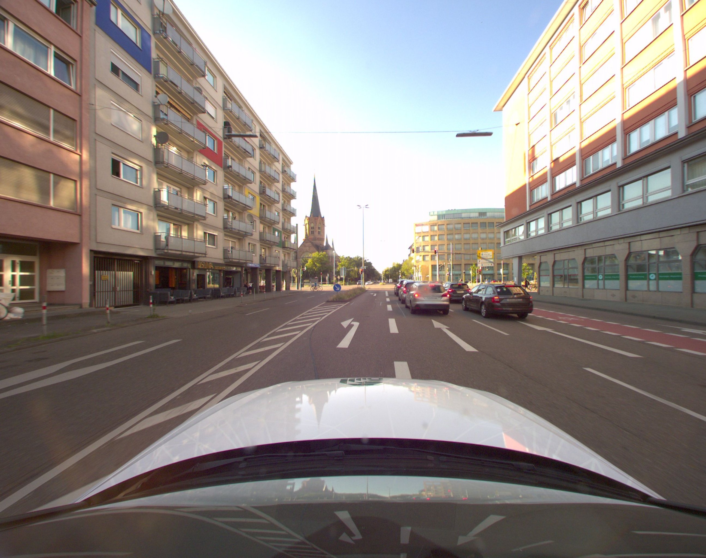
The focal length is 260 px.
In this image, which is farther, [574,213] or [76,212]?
[574,213]

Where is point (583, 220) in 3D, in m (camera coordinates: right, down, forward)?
(16.77, -4.16, 19.67)

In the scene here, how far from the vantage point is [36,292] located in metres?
13.1

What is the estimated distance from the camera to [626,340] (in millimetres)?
7004

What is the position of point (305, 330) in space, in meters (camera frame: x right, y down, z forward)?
(-1.66, 1.64, 8.34)

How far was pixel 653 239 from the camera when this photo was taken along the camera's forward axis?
1465 cm

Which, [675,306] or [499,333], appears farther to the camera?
[675,306]

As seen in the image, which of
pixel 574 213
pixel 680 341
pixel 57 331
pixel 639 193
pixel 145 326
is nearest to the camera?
pixel 680 341

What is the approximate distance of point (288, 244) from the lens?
130 feet

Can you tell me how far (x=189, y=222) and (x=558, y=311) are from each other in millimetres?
25048

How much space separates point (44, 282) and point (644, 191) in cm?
3185

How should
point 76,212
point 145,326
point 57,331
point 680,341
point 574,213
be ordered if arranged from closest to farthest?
point 680,341, point 57,331, point 145,326, point 76,212, point 574,213

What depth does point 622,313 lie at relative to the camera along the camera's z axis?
12906 millimetres

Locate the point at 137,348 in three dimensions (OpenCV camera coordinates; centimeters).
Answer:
(-545, 174, 654)

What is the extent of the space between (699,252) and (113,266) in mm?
32825

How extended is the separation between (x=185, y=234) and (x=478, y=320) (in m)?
21.4

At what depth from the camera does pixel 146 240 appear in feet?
54.2

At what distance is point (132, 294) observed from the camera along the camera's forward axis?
1642 centimetres

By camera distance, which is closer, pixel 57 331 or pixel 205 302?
pixel 57 331

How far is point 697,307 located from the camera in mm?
12652

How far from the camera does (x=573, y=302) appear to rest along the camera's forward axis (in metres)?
17.5

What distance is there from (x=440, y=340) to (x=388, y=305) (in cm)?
991

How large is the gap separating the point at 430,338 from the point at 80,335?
10.7 m
